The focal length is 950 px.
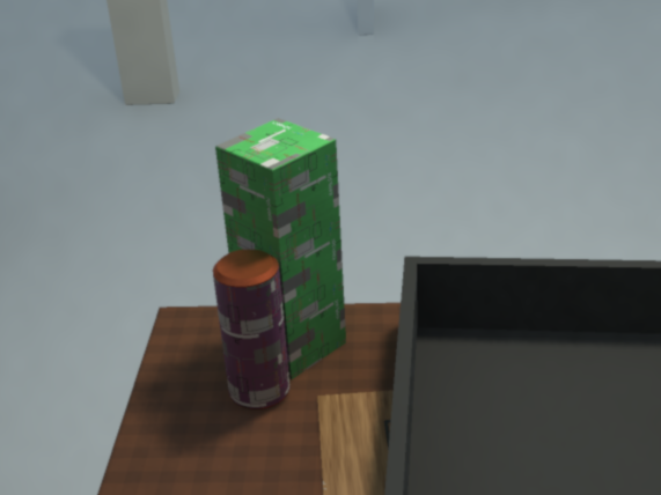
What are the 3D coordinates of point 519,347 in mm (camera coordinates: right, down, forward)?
(171, 91, 859)

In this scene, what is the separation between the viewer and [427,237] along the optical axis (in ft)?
7.355

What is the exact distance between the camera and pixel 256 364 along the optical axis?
0.779 m

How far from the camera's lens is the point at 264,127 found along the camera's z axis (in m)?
0.798

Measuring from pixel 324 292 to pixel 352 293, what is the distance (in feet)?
4.039

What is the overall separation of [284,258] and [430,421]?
0.593ft

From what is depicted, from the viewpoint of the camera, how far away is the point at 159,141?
2.777 m

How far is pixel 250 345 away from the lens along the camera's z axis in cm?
76.8

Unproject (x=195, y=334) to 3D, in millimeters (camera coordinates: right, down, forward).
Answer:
(-130, 84, 905)

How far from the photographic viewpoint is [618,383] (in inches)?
31.91

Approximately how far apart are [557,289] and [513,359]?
75 millimetres

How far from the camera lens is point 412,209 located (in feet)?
7.739

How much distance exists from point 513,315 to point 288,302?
21.7cm

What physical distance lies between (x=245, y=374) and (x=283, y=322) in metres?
0.053

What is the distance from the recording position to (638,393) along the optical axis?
2.618 ft

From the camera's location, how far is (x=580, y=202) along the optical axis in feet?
7.701

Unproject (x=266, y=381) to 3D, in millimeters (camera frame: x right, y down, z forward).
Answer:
(-53, 112, 790)
